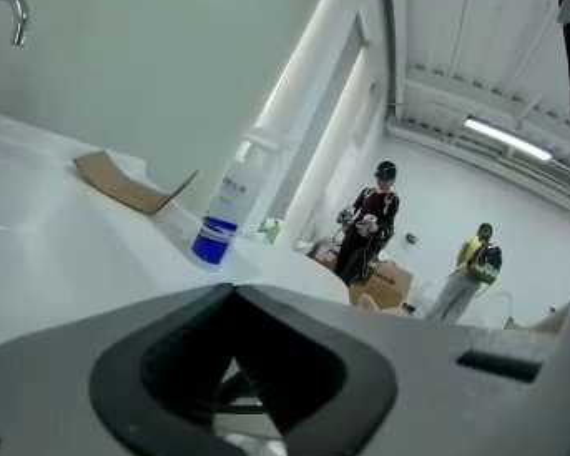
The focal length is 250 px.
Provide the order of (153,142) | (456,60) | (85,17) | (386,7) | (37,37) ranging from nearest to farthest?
(37,37), (85,17), (153,142), (386,7), (456,60)

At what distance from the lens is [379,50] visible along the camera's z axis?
7.117 feet

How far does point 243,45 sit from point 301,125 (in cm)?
60.3

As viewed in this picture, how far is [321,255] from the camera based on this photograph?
10.241 ft

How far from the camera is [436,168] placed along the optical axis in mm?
3827

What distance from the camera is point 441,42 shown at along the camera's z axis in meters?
2.030

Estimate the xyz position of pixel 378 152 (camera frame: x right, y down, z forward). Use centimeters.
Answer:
(156.4, -118.2, 399.0)

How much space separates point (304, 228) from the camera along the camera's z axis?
279.1 cm

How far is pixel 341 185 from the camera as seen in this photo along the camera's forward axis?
10.187 feet

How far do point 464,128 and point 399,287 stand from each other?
2582 mm

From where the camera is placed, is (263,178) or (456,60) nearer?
(263,178)

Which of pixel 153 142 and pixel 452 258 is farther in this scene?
pixel 452 258

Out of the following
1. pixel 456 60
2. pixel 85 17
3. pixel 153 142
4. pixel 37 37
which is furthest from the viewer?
pixel 456 60

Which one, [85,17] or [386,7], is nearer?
[85,17]

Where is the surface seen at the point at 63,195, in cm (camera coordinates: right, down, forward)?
(-41.7, -4.1, 36.6)

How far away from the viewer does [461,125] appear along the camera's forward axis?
3.324 metres

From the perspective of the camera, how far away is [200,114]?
95.4cm

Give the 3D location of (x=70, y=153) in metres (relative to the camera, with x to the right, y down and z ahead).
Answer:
(-0.470, -0.142, 0.411)

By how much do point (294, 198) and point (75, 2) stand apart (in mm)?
2289

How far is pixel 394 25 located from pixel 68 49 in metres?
2.693

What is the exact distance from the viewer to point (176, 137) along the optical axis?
919mm

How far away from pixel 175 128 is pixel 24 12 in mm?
755

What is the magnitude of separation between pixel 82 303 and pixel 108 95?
634 mm
